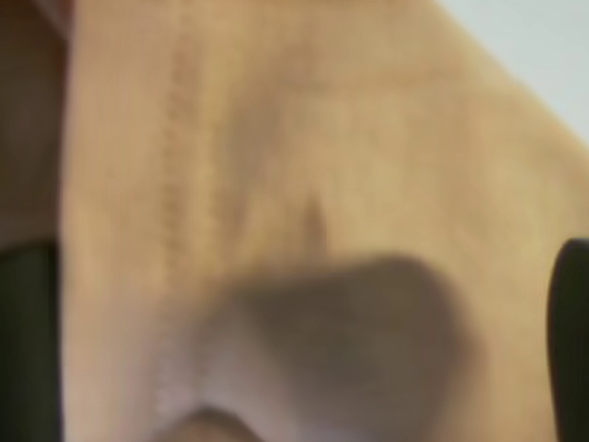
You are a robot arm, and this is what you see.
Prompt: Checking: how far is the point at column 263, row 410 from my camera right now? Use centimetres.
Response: 10.8 cm.

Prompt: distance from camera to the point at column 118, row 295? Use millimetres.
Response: 104 mm.

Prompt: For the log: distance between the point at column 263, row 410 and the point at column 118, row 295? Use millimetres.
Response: 25 mm.

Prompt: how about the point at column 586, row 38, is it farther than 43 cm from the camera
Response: No.

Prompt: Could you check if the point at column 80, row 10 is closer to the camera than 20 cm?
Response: Yes.

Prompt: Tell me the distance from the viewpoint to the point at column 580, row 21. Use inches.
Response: 7.0 in.

